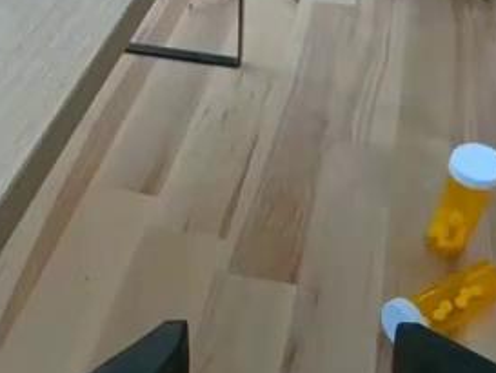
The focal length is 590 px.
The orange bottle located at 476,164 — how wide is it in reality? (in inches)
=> ~0.9 inches.
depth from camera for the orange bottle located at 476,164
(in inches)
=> ~11.3 inches.
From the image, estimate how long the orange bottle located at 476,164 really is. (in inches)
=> ~2.5 inches.
